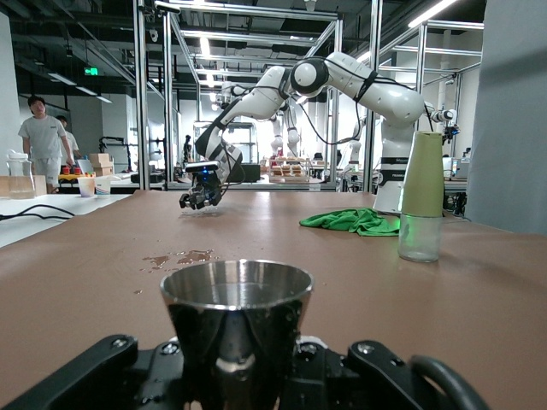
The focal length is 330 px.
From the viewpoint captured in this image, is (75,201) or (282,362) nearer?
(282,362)

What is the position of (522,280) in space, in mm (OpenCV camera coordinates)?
(383, 112, 510)

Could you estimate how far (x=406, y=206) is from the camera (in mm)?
613

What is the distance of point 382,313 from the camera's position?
15.76 inches

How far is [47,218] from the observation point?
0.99m

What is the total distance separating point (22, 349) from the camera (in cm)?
31.2

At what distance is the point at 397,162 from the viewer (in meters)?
1.08

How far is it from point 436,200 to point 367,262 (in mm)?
166

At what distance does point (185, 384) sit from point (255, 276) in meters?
0.05

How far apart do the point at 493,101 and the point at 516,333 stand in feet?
5.50

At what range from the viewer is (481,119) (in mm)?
1744

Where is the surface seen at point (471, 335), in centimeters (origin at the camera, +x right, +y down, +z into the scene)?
(20.9, 13.6, 35.1)

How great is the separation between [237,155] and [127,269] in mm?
710

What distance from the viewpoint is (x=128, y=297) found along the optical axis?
0.43 meters

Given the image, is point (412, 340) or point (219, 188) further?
point (219, 188)

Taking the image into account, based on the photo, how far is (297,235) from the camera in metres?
0.80

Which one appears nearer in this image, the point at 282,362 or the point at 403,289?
the point at 282,362

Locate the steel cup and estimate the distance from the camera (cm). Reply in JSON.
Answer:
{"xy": [237, 312], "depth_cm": 8.4}
